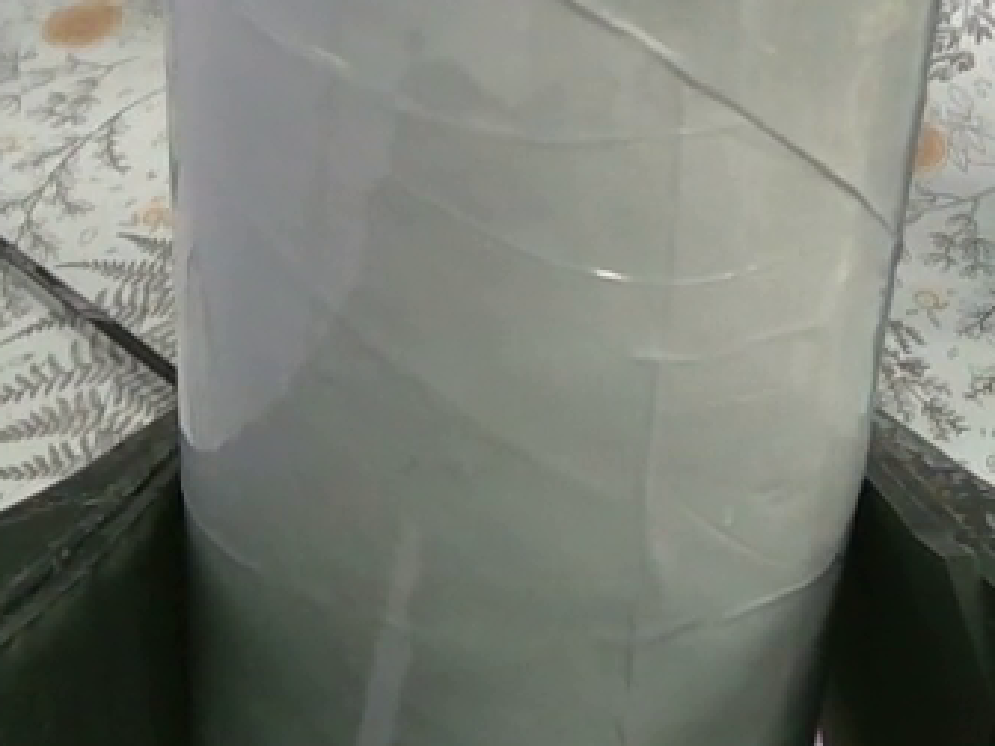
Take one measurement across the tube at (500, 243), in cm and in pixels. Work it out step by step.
Real span ≈ 5.3 cm
Opposite edges: (179, 243), (895, 243)
Apparent span = 895 - 179 = 716 px
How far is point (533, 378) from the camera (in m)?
0.084
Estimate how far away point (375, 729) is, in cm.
9.5
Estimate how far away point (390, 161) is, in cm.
8.0
